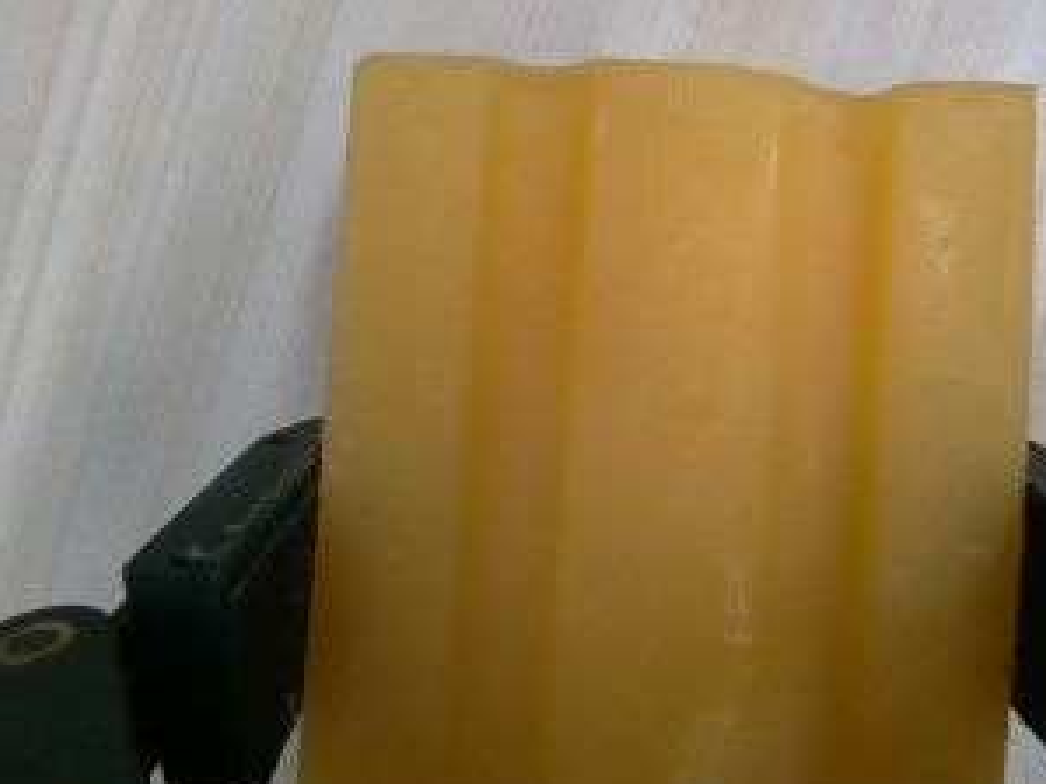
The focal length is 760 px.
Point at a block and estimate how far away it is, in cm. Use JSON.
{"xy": [676, 467], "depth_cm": 6.9}
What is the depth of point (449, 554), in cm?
7.1
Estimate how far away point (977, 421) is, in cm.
6.9
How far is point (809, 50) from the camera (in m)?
0.108
